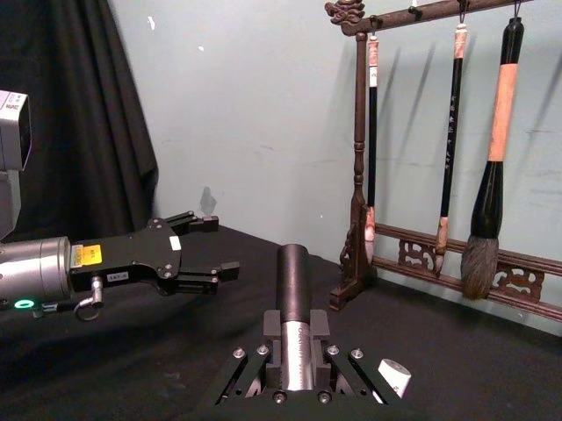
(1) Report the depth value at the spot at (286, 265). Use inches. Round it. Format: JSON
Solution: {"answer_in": 7}
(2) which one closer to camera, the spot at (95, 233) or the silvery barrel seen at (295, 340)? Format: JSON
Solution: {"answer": "silvery barrel seen at (295, 340)"}
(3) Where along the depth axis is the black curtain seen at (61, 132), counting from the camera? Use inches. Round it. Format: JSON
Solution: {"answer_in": 32}
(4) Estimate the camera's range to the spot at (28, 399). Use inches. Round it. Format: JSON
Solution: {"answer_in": 13}
